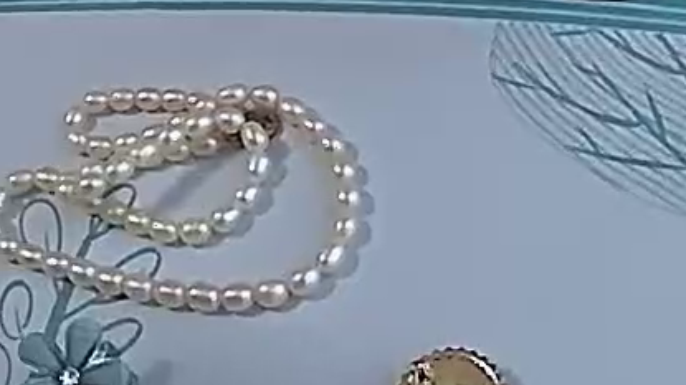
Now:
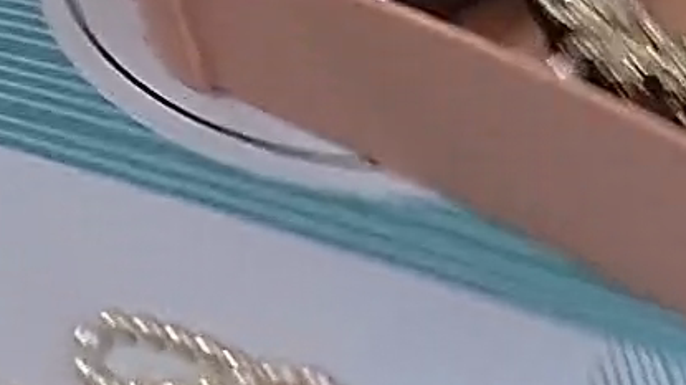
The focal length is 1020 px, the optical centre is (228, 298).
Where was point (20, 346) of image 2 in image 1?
[23, 142]
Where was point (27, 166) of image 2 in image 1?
[5, 21]
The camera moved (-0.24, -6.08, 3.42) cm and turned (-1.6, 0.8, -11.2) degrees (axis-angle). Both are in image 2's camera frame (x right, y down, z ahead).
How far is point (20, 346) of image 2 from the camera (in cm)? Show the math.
In image 1: (23, 142)
Lens distortion: small
Without the rotation = (23, 142) rotated by (1.6, -0.8, 11.2) degrees = (44, 74)
Shift in y = 74 - 346 = -272 px
Pixels from centre = 74 - 298 = -224 px
Depth = (focal length * move down - pixels from centre * move ahead) / shift = (1020 * (-6.08) - (-224) * 3.42) / (-272) = (-6201.6 - (-766.08)) / (-272) = -5435.52 / (-272) = 20.0 cm
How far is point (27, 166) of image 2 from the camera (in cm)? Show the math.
In image 1: (5, 21)
Lens distortion: too large to triangulate
Estimated depth: about 21.8 cm
